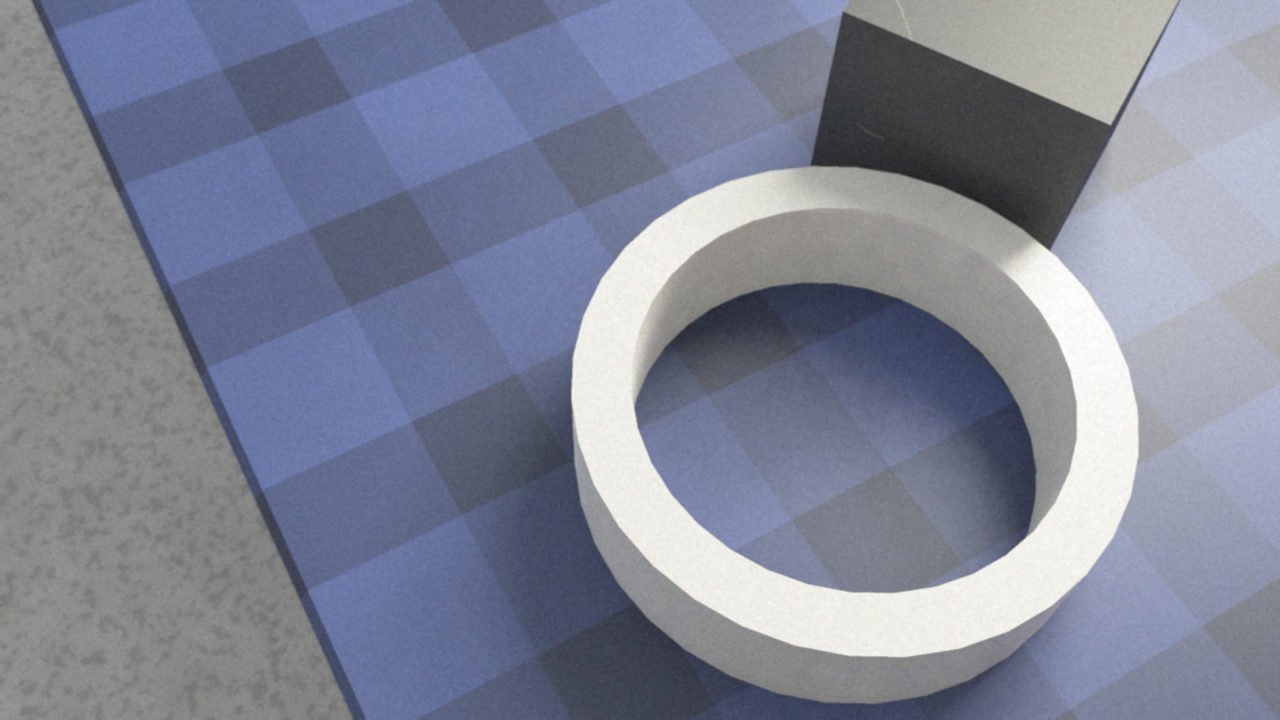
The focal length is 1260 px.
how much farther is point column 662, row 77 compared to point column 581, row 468 about 7.1 centimetres
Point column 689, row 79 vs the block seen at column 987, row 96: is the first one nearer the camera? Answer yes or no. no
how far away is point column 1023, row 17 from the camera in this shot about 22.4 centimetres
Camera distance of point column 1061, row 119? about 21.6 centimetres
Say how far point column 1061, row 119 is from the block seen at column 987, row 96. about 1.3 centimetres
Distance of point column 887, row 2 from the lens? about 22.5 centimetres
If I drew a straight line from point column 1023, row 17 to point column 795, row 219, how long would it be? about 5.4 centimetres
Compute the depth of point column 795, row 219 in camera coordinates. about 23.6 centimetres
